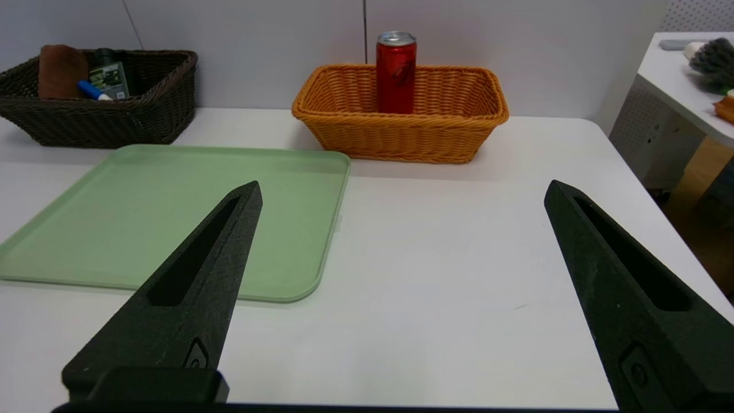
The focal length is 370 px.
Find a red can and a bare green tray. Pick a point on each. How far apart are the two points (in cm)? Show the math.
Red can: pixel (396, 72), depth ~ 51.0 cm
Bare green tray: pixel (143, 213), depth ~ 48.0 cm
Offset in the image plane ~ 38.2 cm
Depth offset = 51.0 - 48.0 = 3.0 cm
Total distance = sqrt(offset in the image plane**2 + depth offset**2) = sqrt(38.2**2 + 3.0**2) = 38.3 cm
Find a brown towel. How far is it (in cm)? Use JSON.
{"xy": [59, 70], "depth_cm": 56.6}
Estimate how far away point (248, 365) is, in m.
0.33
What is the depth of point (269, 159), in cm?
56.8
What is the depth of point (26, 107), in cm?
53.8
